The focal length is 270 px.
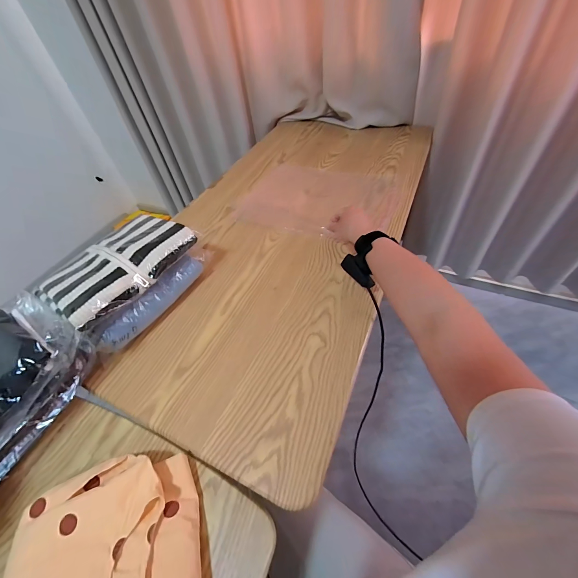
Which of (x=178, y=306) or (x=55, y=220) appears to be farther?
(x=55, y=220)

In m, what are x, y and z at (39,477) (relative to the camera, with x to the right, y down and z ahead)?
(-0.356, 0.269, 0.389)

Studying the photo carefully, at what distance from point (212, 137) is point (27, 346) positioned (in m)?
1.143

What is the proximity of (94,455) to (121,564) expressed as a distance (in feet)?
0.519

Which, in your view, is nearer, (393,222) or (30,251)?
(393,222)

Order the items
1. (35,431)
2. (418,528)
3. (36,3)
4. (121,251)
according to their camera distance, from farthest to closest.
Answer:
1. (36,3)
2. (418,528)
3. (121,251)
4. (35,431)

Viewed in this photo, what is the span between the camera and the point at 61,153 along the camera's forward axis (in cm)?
160.8

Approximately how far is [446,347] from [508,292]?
1362 millimetres

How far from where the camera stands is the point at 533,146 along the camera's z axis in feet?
2.597

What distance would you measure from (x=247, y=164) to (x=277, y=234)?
38.6 centimetres

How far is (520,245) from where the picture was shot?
41.67 inches

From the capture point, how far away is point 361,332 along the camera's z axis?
483 mm

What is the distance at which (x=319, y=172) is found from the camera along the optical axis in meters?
0.840

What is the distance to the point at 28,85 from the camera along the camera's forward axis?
1439mm

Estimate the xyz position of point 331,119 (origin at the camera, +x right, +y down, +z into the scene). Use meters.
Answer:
(0.170, -0.673, 1.084)

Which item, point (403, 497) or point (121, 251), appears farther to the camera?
point (403, 497)

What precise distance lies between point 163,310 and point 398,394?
0.895 metres

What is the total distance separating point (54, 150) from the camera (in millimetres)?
1571

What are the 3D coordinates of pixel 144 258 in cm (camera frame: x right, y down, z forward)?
(-25.6, -5.4, 48.1)

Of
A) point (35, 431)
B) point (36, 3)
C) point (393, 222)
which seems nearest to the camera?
point (35, 431)

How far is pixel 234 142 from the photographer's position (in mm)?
1214

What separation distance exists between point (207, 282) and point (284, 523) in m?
0.476

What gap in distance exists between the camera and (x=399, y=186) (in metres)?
0.755
